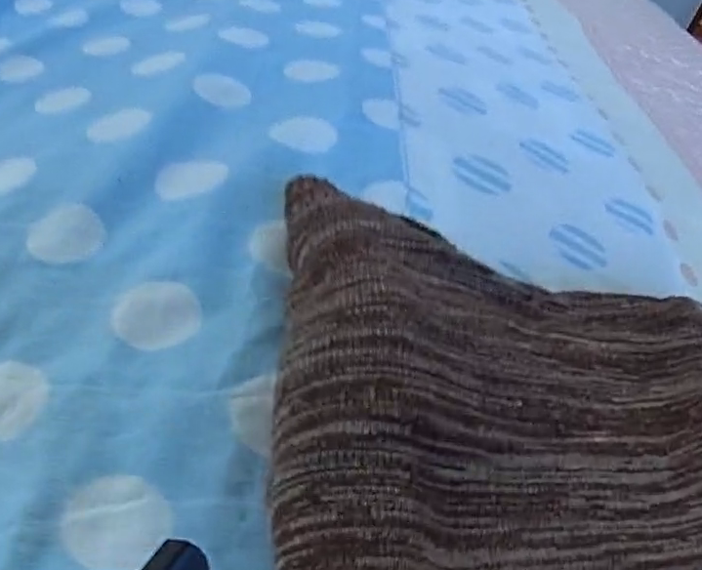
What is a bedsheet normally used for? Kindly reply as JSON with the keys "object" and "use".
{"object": "bedsheet", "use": "covering a mattress"}

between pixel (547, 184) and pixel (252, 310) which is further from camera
pixel (547, 184)

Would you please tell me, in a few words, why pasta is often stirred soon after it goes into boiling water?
To stop it sticking together

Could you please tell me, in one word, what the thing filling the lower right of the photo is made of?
Fabric

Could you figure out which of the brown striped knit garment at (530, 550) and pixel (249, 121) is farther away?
pixel (249, 121)

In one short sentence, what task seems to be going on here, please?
The gripper seems to be handling or folding a piece of cloth laid on a patterned cover.

